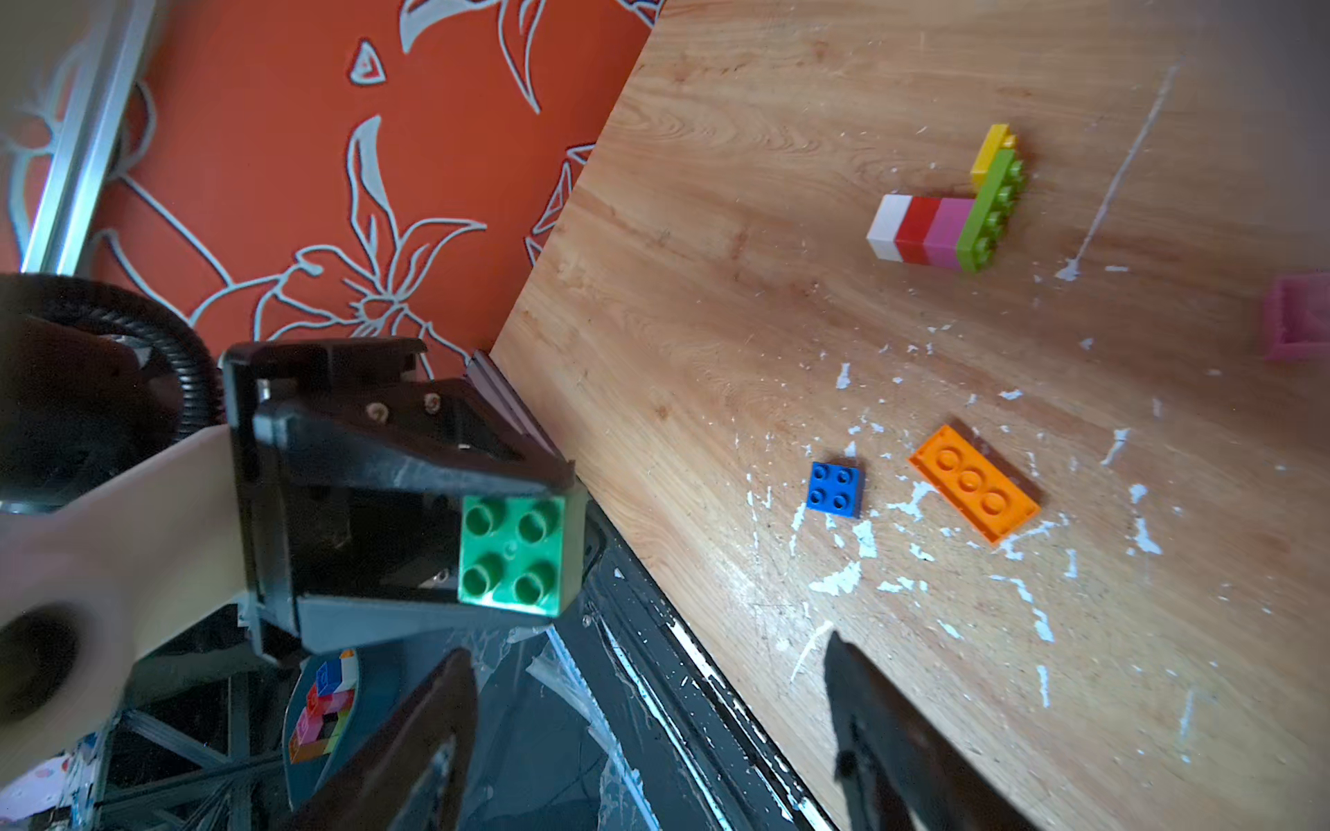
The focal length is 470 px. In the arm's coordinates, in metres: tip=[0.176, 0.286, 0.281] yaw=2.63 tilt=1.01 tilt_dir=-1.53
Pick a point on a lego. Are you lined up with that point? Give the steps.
Lego: pixel (953, 465)
Going straight down, the gripper lands at: (927, 614)
Error right in the image ≈ 0.030 m
Error up in the image ≈ 0.082 m
Image right, in the arm's axes = (cos(yaw), sin(yaw)) = (cos(2.63), sin(2.63)) = (-0.872, 0.490)
Image up, in the arm's axes = (-sin(yaw), cos(yaw)) = (-0.490, -0.872)
Move = error right × image right + error up × image up = 0.030 × (-0.872, 0.490) + 0.082 × (-0.490, -0.872) = (-0.066, -0.057) m
Goal = tip + move = (0.176, 0.286) + (-0.066, -0.057) = (0.110, 0.229) m
Distance to move = √((-0.066)² + (-0.057)²) = 0.087 m
Lined up (within 0.02 m)? 0.087 ≥ 0.02, so no
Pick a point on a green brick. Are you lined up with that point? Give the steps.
Green brick: pixel (519, 534)
Going straight down, the gripper lands at: (927, 614)
Error right in the image ≈ -0.040 m
Error up in the image ≈ 0.026 m
Image right, in the arm's axes = (cos(yaw), sin(yaw)) = (cos(2.63), sin(2.63)) = (-0.872, 0.490)
Image up, in the arm's axes = (-sin(yaw), cos(yaw)) = (-0.490, -0.872)
Move = error right × image right + error up × image up = -0.040 × (-0.872, 0.490) + 0.026 × (-0.490, -0.872) = (0.022, -0.042) m
Goal = tip + move = (0.176, 0.286) + (0.022, -0.042) = (0.198, 0.244) m
Distance to move = √(0.022² + (-0.042)²) = 0.047 m
Lined up (within 0.02 m)? 0.047 ≥ 0.02, so no
